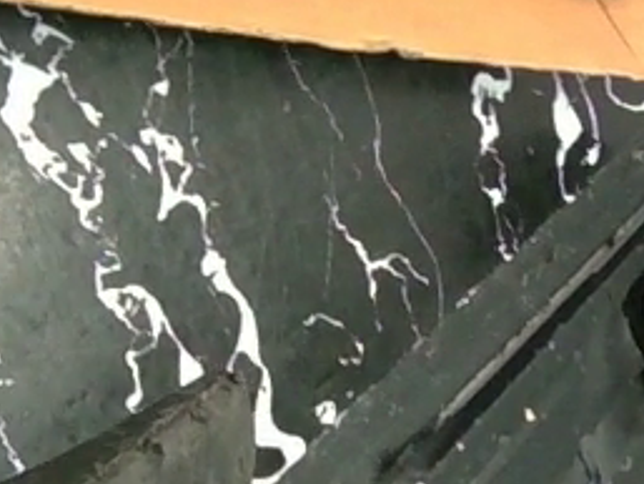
Q: How far off is pixel (477, 262) from whoever took this picture?
(a) 32 cm
(b) 67 cm
(c) 139 cm
(d) 288 cm
A: a
Q: Determine the distance from pixel (477, 262) to pixel (570, 94).
(a) 5 cm
(b) 7 cm
A: b
Q: Pixel (459, 169) to pixel (444, 68), how far? Round it.
A: 3 cm
Q: how much further is pixel (444, 68) than pixel (219, 199) from the cam
(a) 5 cm
(b) 8 cm
A: a
Q: I want to know how far pixel (570, 94) is from the camera.
(a) 117 cm
(b) 65 cm
(c) 36 cm
A: c
